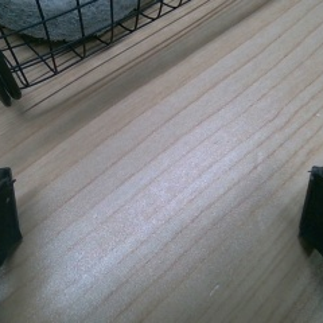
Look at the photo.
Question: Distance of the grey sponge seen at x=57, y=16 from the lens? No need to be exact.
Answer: 109mm

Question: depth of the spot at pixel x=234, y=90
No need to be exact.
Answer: 128mm

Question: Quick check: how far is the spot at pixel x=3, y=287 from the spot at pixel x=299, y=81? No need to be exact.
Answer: 139mm

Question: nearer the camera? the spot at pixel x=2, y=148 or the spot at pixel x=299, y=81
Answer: The spot at pixel x=2, y=148

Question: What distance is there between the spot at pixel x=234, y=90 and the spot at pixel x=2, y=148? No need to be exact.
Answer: 97mm

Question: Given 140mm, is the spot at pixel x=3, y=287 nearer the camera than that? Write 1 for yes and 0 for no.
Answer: 1

